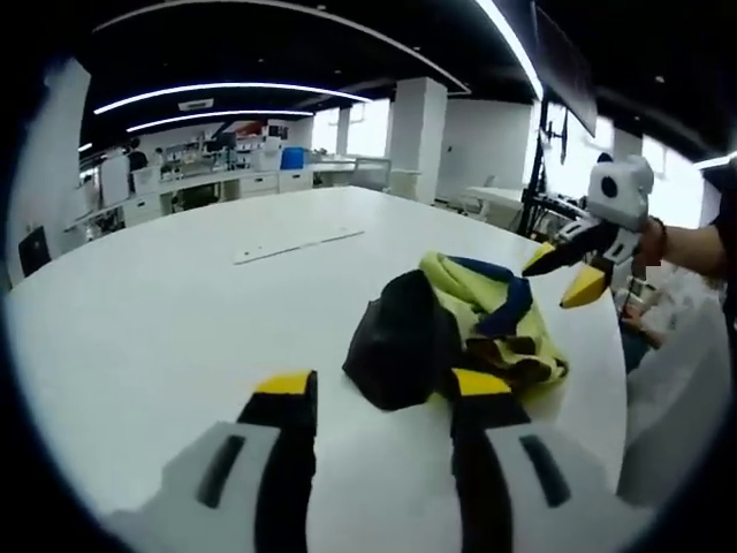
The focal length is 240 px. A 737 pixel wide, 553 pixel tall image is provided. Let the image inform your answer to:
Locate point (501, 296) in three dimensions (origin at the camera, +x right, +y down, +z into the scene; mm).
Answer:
(128, 26, 233)

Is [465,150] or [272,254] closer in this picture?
[272,254]

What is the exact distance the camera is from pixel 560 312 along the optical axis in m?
0.316

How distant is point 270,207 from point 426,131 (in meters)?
3.995

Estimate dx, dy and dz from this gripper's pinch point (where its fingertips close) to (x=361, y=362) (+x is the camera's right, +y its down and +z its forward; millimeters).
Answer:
(-13, 24, 68)

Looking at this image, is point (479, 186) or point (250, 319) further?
point (479, 186)

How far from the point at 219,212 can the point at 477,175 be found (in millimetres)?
4668

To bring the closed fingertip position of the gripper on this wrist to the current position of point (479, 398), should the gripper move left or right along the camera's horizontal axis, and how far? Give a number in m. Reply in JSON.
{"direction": "right", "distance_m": 0.042}

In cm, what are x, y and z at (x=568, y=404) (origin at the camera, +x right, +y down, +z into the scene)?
(19.2, 13.5, 16.3)

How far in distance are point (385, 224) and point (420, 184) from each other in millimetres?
3898

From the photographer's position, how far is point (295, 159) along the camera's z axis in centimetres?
227.9

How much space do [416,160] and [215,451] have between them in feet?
14.640

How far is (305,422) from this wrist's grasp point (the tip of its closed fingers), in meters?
0.056

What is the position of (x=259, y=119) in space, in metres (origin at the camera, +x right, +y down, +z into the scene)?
(-3.063, -3.907, 4.756)

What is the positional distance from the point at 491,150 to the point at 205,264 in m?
4.934

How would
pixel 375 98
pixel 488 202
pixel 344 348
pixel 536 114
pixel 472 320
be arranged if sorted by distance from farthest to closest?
pixel 375 98, pixel 536 114, pixel 488 202, pixel 344 348, pixel 472 320

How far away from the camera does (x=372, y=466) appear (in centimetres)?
12.7

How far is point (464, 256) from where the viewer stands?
1.596ft

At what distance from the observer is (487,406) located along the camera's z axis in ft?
0.246

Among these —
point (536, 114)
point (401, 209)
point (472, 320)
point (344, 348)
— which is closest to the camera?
point (472, 320)

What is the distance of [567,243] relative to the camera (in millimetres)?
171

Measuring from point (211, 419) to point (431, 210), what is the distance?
2.810 feet

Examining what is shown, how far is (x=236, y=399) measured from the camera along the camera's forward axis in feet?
0.513

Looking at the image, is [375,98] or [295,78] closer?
[295,78]

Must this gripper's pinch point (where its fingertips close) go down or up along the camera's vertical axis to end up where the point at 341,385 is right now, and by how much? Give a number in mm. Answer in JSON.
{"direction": "down", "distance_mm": 47}

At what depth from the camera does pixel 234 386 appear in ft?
0.548

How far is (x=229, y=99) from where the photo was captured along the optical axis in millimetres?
3786
